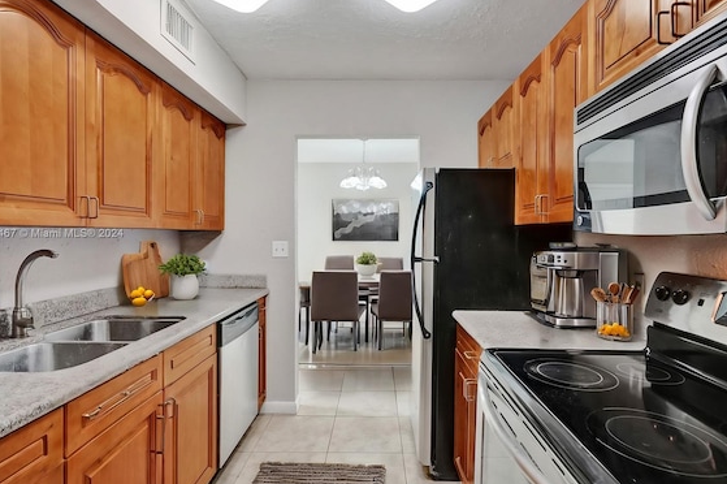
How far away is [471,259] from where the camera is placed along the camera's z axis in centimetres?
226

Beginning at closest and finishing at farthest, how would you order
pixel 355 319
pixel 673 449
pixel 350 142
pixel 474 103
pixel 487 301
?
pixel 673 449 < pixel 487 301 < pixel 474 103 < pixel 355 319 < pixel 350 142

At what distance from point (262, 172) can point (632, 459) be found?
279cm

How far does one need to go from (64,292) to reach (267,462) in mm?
1364

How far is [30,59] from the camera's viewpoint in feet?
4.52

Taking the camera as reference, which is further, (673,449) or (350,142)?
(350,142)

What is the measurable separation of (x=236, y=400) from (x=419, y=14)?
225 centimetres

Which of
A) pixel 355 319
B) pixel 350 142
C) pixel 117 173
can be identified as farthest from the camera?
pixel 350 142

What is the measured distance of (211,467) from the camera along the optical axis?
2.16m

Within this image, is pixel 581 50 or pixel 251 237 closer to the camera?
pixel 581 50

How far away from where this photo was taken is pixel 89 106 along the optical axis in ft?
5.45

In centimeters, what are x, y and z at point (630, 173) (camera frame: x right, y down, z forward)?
(72, -19, 117)

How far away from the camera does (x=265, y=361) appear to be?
123 inches

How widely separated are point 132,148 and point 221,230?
3.99ft

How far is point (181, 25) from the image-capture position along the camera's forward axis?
2.04 metres

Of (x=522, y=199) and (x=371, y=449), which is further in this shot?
(x=371, y=449)

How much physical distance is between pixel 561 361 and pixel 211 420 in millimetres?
1636

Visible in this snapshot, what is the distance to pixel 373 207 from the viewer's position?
6634mm

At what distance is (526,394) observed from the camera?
1.13m

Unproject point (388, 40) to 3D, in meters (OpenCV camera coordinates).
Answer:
(0.14, -1.12, 2.43)

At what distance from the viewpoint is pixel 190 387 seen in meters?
1.91

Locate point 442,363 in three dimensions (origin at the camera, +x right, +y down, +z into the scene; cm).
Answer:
(41, 63, 228)

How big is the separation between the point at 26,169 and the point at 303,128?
6.33 ft
